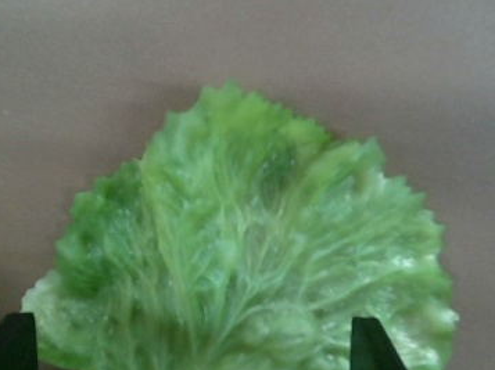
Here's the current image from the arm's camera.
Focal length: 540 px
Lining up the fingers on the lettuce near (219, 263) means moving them 7 mm right and 26 mm up.
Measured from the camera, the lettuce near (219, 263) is 148 mm away.
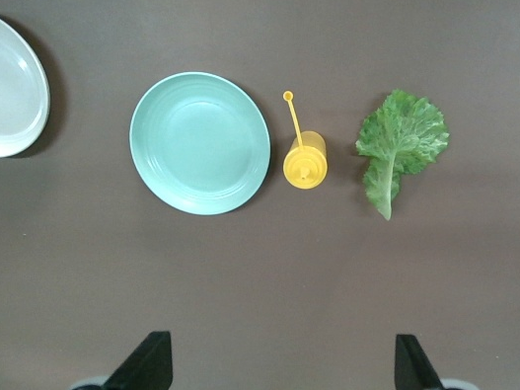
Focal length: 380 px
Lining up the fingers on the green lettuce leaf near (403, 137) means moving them 138 mm right and 108 mm up.
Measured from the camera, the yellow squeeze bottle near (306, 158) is 404 mm away.
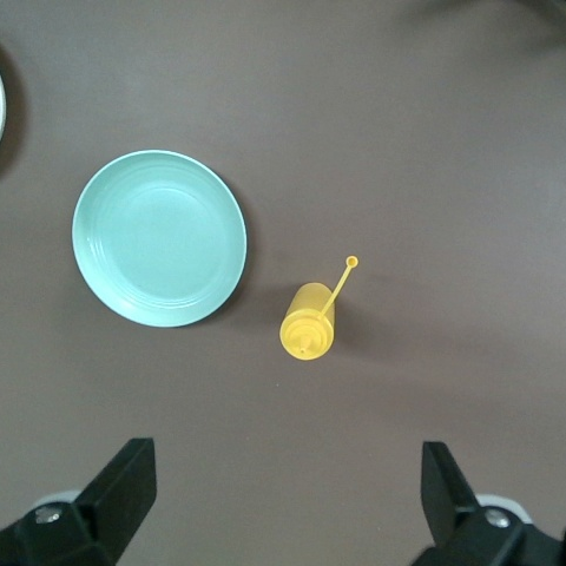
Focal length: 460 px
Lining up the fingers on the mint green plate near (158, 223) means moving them 176 mm left and 88 mm up.
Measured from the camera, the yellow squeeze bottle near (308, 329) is 398 mm away.
